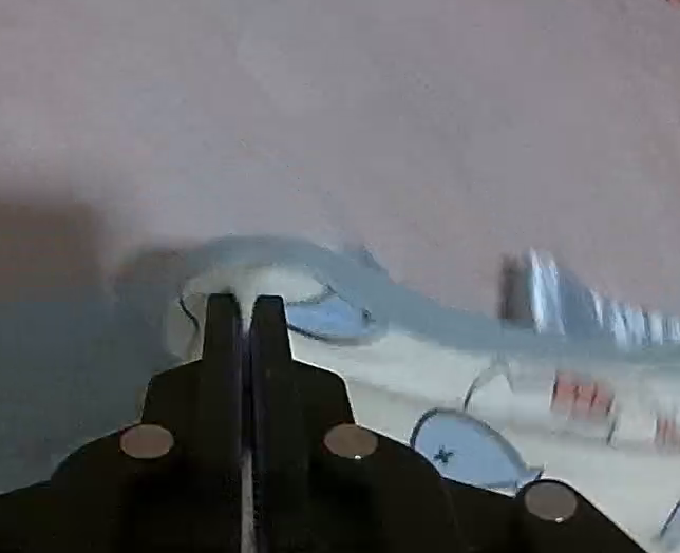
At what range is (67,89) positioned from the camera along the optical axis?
204 millimetres

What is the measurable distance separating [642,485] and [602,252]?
0.394 feet

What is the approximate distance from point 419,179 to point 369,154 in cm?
2.3

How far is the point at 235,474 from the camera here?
0.082 meters

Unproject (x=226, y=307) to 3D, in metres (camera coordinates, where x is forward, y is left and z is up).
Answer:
(0.123, 0.021, -0.006)

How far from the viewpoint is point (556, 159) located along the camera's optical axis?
310mm

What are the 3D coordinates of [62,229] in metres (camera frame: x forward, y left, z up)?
(0.179, 0.081, 0.012)

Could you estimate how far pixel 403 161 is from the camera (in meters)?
0.258

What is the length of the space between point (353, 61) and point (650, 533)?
0.230 m

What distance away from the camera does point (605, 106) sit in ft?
1.192

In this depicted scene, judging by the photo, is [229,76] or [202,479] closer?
[202,479]

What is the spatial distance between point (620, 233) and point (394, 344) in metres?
0.176

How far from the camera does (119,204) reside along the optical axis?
19.2cm

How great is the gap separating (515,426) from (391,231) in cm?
8.5

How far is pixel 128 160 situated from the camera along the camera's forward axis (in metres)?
0.201

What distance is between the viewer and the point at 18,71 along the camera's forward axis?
19.8 cm

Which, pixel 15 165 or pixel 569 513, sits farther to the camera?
pixel 15 165

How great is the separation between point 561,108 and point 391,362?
8.79 inches

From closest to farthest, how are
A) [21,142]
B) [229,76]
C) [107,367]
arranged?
[107,367]
[21,142]
[229,76]

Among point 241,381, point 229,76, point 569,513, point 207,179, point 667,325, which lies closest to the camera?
point 569,513

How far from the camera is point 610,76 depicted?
39.2cm

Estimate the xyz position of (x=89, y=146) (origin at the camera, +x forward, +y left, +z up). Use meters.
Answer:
(0.197, 0.081, 0.041)

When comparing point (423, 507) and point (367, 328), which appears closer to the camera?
point (423, 507)
